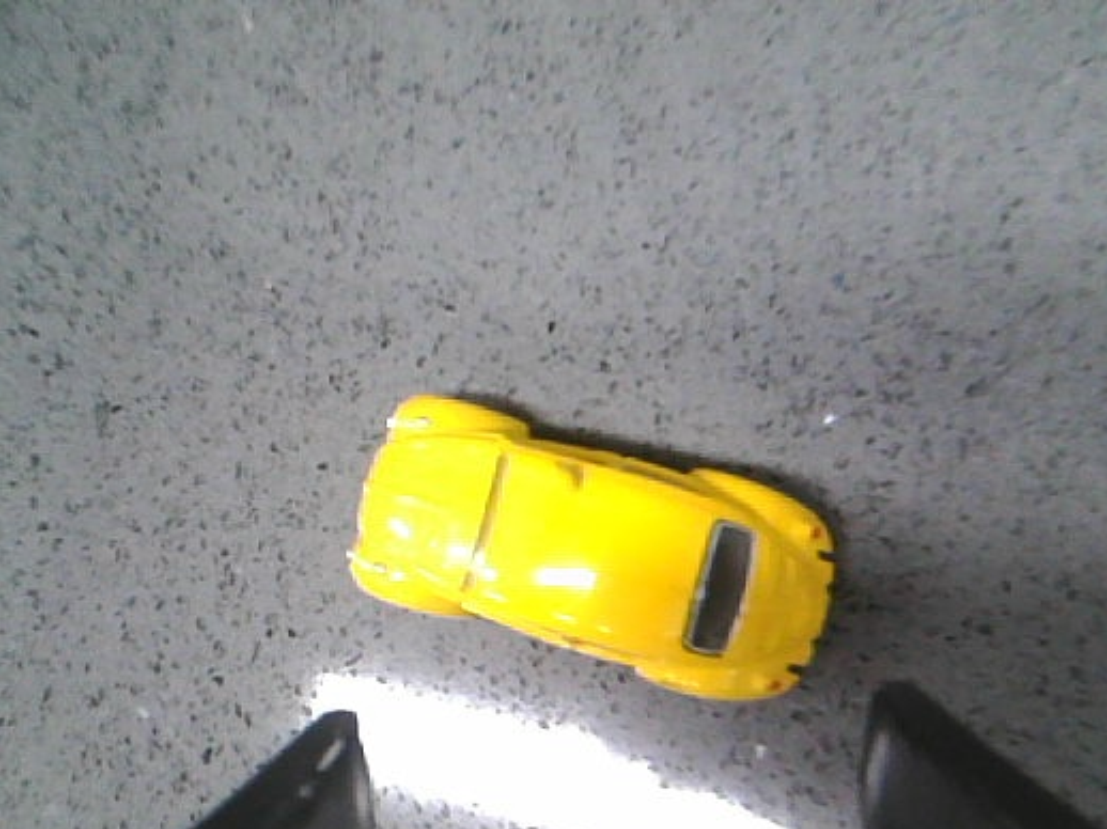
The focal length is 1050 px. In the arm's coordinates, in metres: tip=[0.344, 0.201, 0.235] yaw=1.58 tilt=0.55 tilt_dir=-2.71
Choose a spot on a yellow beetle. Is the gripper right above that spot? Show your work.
Yellow beetle: at (687, 577)
Where the gripper would land: (766, 705)
Offset right in the image ≈ -0.010 m
Offset up in the image ≈ 0.027 m
Image right, in the arm's axes = (cos(yaw), sin(yaw)) = (cos(1.58), sin(1.58)) = (-0.009, 1.000)
Image up, in the arm's axes = (-sin(yaw), cos(yaw)) = (-1.000, -0.009)
Move = offset right * image right + offset up * image up = -0.010 * (-0.009, 1.000) + 0.027 * (-1.000, -0.009) = (-0.027, -0.010) m
New position = tip + move = (0.344, 0.201) + (-0.027, -0.010) = (0.317, 0.191) m
Distance to move = sqrt((-0.027)^2 + (-0.010)^2) = 0.029 m
Lined up (within 0.02 m)? 0.029 >= 0.02, so no
